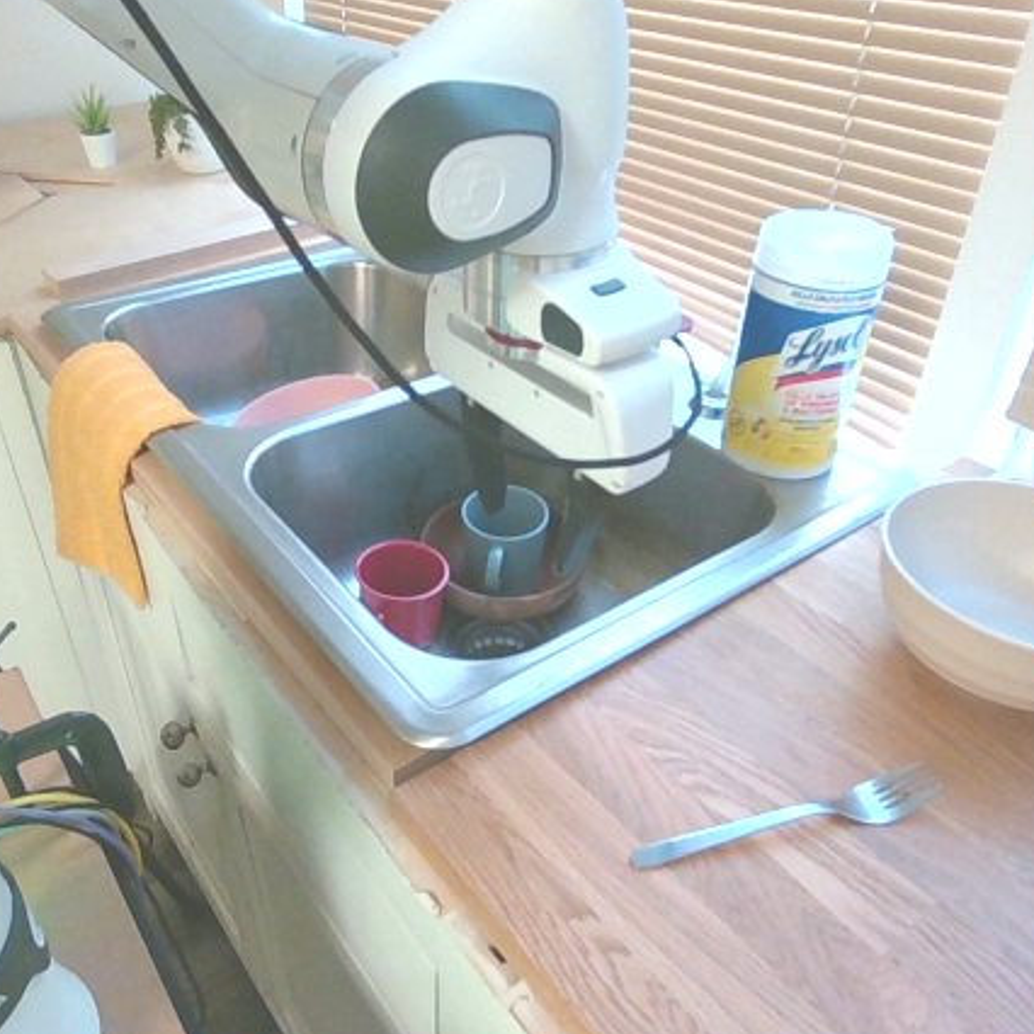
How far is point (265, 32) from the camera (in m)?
0.46
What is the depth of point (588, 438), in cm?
53.9
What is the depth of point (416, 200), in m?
0.41
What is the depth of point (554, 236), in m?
0.49
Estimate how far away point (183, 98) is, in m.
0.46
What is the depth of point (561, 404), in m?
0.55
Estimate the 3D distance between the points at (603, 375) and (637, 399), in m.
0.02
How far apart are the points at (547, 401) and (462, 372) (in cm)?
8.8
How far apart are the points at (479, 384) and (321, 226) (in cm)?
17.5
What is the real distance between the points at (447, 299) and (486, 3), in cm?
20.2
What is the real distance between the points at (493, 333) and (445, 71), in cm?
16.8
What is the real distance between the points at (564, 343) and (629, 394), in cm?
4.4
